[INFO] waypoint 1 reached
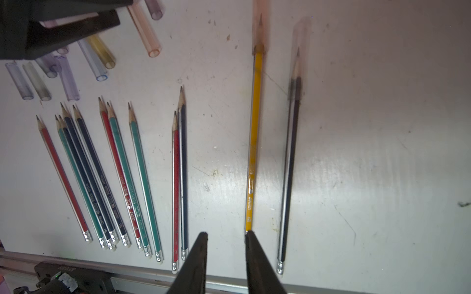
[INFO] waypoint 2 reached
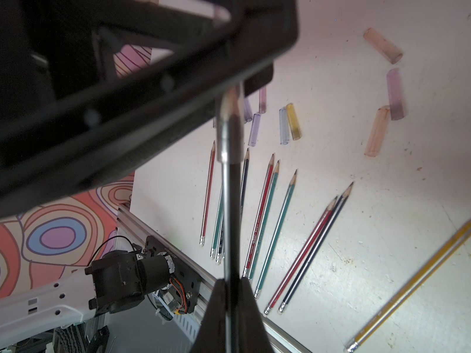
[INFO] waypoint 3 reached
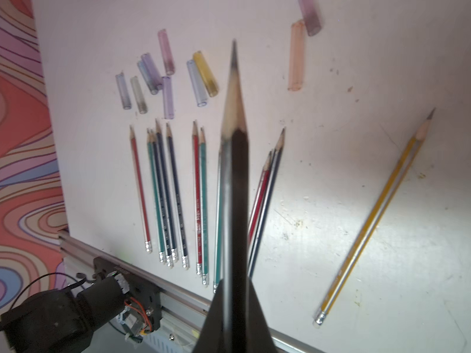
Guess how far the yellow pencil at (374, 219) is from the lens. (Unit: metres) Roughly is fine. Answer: 0.15 metres
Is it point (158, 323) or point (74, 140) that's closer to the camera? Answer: point (158, 323)
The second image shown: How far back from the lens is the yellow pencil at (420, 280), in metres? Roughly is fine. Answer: 0.19 metres
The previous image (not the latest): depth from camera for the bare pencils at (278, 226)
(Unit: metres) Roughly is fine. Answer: 0.28 metres
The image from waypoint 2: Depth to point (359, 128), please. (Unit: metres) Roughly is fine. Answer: 0.23 metres
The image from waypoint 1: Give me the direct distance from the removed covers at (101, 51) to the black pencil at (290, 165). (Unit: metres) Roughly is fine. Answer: 0.22 metres
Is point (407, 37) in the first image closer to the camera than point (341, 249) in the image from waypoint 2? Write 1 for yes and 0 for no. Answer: 1
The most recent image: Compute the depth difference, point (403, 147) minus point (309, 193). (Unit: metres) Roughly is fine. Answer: -0.04 metres
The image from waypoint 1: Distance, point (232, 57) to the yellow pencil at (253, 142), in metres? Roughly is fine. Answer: 0.07 metres
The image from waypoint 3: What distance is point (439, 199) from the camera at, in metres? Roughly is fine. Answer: 0.13 metres
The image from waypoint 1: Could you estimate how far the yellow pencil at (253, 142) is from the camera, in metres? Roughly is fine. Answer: 0.15 metres
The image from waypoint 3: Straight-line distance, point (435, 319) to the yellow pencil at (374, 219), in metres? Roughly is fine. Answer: 0.08 metres
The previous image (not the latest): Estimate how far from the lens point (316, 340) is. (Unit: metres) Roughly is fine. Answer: 0.24 metres
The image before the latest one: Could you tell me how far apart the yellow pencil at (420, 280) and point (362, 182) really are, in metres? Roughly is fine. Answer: 0.10 metres
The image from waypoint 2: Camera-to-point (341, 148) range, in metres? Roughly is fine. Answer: 0.24 metres
